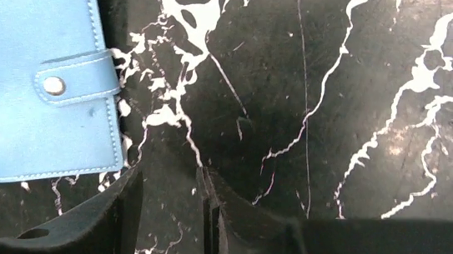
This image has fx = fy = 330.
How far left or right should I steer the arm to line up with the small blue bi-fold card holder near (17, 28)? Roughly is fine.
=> 6 cm left
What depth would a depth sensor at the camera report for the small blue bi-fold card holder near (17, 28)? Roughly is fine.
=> 14 cm
